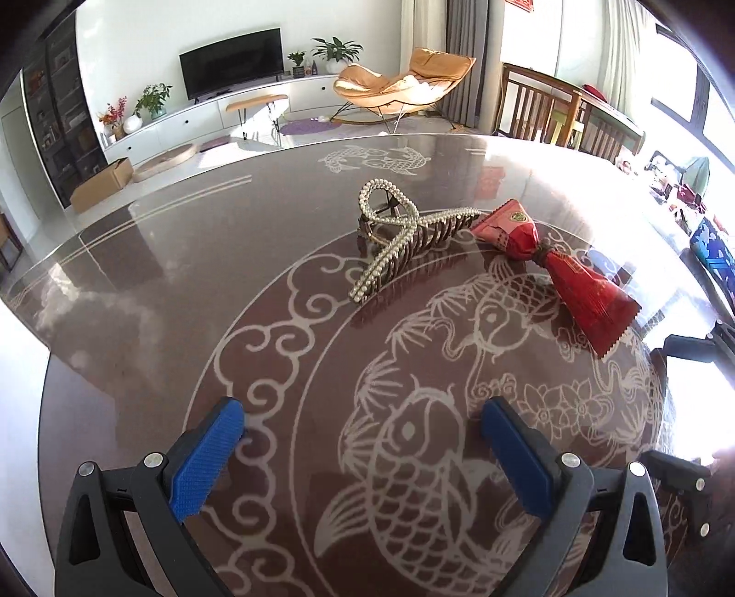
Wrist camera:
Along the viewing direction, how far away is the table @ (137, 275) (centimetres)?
17.2
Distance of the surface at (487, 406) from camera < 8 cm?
no
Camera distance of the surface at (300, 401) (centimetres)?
11.9
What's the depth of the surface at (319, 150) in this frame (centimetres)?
28.4
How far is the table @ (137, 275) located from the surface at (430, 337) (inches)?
8.6
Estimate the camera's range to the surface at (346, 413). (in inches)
4.6
